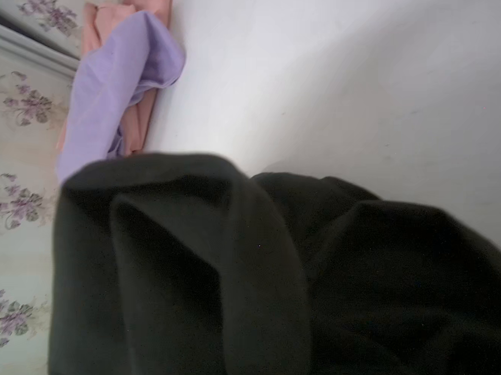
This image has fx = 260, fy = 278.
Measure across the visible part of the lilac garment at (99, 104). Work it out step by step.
True size ≈ 21.6 cm
Edge pixels: (59, 154), (164, 26)
Apparent size = √((164 - 59)² + (154 - 26)²) = 166 px
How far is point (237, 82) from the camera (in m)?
0.253
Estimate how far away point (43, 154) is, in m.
0.601
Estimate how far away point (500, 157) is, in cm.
11.8
